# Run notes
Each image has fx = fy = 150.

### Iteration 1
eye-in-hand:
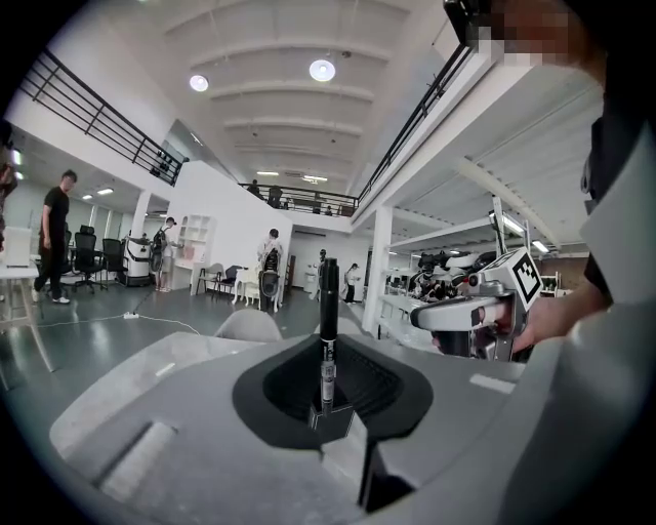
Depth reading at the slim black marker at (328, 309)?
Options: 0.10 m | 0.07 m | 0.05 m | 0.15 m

0.10 m


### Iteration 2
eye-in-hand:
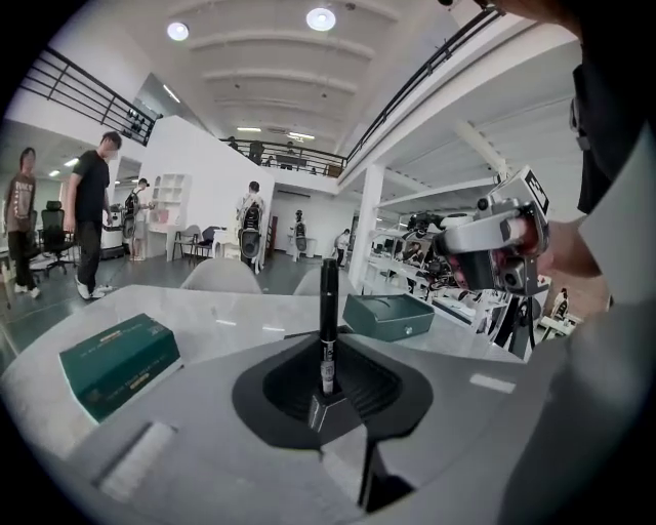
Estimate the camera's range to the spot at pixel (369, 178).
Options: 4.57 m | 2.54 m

2.54 m


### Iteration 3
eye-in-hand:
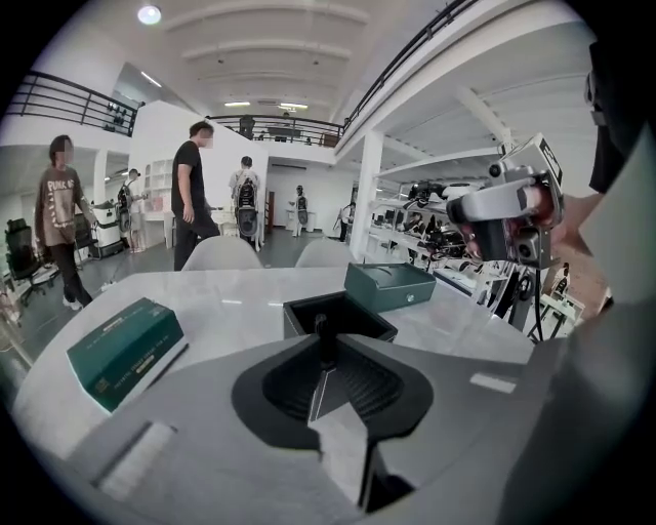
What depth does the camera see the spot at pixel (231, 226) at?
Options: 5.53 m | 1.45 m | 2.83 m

2.83 m

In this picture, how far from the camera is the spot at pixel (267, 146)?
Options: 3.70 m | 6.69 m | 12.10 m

3.70 m

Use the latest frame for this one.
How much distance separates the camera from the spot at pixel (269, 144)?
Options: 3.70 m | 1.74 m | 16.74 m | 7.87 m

3.70 m

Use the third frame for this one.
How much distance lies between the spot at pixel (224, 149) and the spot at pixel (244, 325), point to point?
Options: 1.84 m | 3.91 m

3.91 m

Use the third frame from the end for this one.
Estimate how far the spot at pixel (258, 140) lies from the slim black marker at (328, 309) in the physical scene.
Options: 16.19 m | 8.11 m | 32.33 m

8.11 m

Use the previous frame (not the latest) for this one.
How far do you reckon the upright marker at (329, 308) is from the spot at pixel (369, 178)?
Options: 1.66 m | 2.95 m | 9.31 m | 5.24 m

2.95 m

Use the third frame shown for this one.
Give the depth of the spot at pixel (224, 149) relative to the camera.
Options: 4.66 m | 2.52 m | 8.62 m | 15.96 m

2.52 m

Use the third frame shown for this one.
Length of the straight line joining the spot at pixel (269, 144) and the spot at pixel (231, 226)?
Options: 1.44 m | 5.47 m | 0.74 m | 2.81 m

2.81 m

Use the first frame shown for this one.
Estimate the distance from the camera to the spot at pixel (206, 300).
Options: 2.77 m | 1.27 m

2.77 m

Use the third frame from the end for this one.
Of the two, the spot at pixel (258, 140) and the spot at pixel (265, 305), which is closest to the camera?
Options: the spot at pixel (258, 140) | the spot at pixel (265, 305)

the spot at pixel (265, 305)

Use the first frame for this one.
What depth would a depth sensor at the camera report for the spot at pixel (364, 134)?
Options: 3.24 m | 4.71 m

4.71 m

